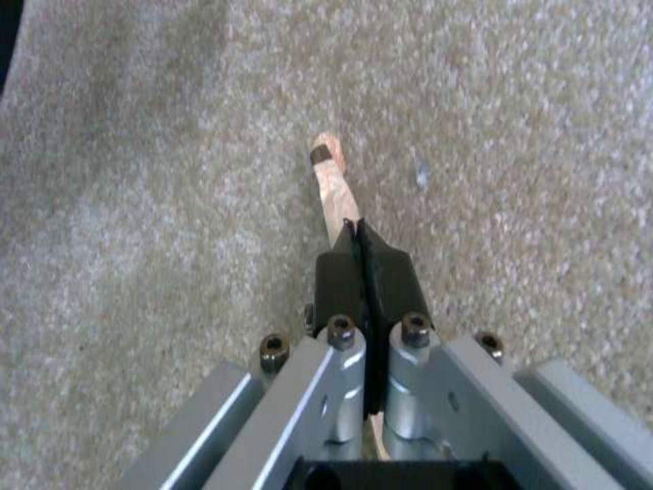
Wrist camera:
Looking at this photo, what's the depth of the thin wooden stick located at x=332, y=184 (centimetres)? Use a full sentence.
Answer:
The camera is separated from the thin wooden stick located at x=332, y=184 by 15.1 centimetres.
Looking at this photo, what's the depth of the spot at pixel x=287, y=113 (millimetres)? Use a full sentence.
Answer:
Along the camera's viewing axis, the spot at pixel x=287, y=113 is 178 millimetres out.
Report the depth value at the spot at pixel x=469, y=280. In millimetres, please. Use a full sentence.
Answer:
The spot at pixel x=469, y=280 appears at a camera distance of 134 millimetres.
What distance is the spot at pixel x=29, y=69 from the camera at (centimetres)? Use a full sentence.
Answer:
Looking through the camera, the spot at pixel x=29, y=69 is about 23.9 centimetres away.
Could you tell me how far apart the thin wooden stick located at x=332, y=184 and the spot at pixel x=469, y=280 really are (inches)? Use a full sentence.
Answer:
Measured in 3D, the distance from the thin wooden stick located at x=332, y=184 to the spot at pixel x=469, y=280 is 2.6 inches.
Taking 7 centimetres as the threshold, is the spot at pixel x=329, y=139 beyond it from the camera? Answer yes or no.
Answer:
Yes
